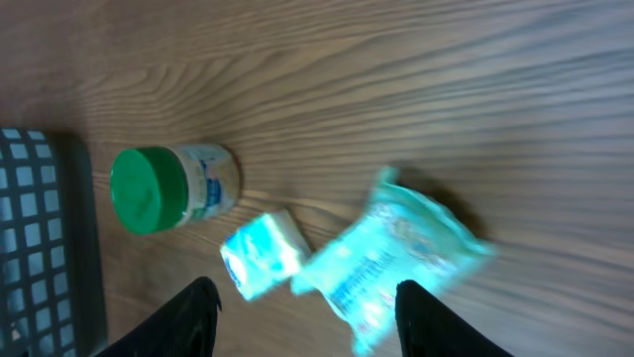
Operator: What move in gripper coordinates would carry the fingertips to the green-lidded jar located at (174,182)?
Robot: 10.2 centimetres to the left / 2.9 centimetres down / 13.8 centimetres forward.
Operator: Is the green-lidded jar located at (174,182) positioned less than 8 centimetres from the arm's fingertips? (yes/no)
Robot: No.
